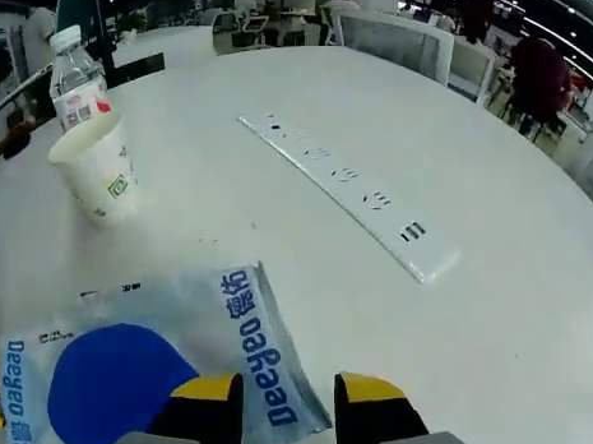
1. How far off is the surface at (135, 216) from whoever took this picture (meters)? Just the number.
0.22
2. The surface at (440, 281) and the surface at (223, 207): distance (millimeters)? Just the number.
192
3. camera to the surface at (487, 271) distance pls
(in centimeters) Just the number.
20
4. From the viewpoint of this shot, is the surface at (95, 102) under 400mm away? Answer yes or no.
yes
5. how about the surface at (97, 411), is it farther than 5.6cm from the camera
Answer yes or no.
yes
